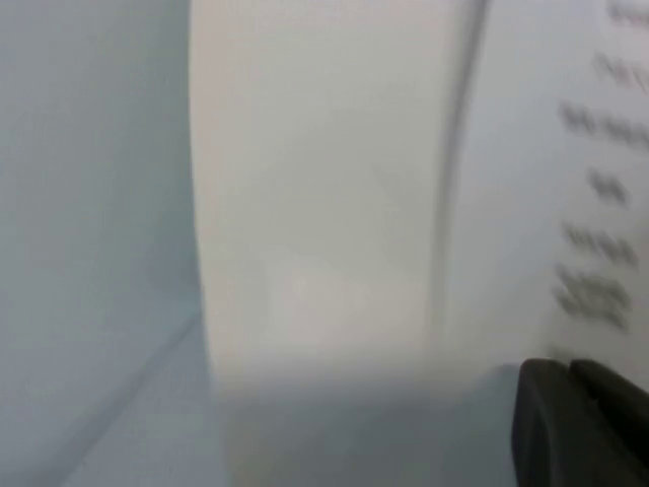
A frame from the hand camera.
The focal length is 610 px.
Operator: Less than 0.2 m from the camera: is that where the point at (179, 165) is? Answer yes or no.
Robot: no
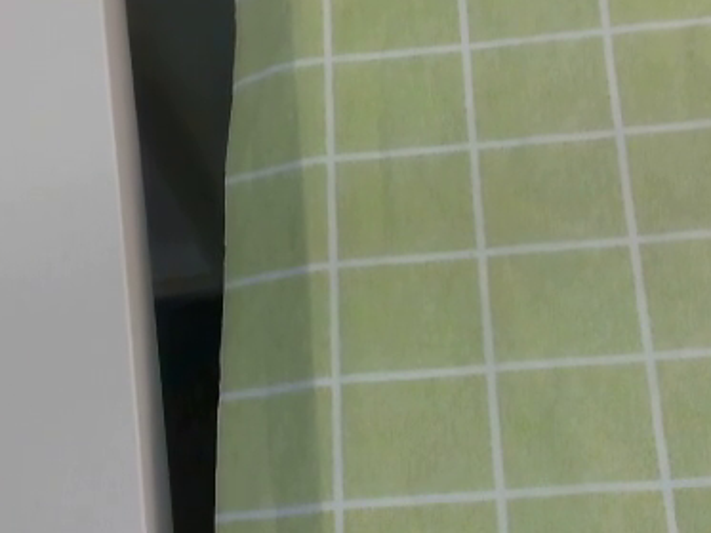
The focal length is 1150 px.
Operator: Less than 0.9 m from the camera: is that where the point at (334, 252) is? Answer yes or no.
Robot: yes
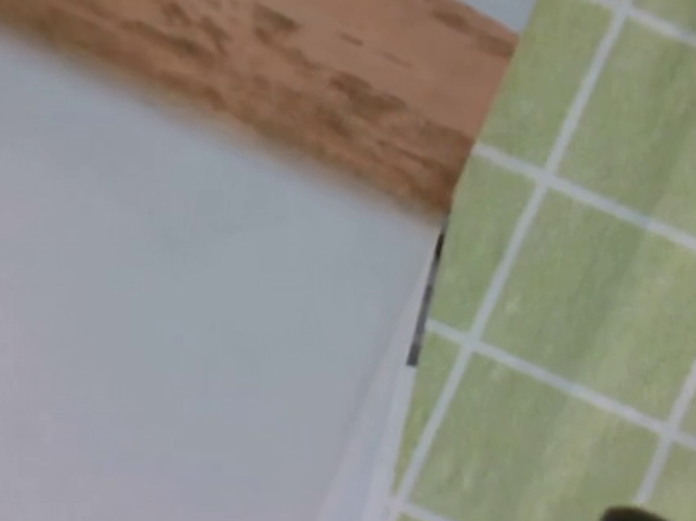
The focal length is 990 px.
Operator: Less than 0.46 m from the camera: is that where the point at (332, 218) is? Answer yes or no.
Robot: yes
